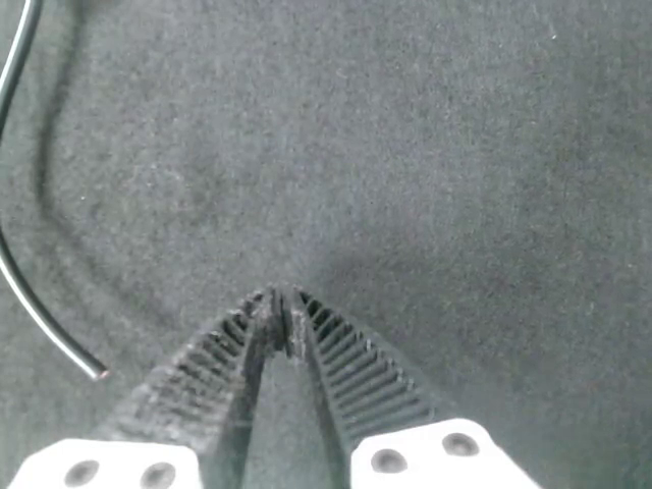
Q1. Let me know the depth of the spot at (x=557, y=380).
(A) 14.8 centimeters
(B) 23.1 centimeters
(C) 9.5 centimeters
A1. (A)

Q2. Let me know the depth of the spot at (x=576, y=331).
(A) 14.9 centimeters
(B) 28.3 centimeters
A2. (A)

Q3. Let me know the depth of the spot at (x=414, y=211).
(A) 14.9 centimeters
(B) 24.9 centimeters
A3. (A)

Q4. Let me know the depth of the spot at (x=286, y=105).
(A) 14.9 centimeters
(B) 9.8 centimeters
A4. (A)

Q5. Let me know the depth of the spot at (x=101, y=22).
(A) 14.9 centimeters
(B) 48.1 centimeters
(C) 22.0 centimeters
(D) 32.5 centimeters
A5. (A)

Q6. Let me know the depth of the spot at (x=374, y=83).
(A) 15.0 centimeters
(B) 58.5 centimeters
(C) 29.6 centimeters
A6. (A)

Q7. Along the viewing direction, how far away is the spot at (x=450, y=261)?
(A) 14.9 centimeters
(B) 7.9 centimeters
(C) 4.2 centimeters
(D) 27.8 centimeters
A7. (A)

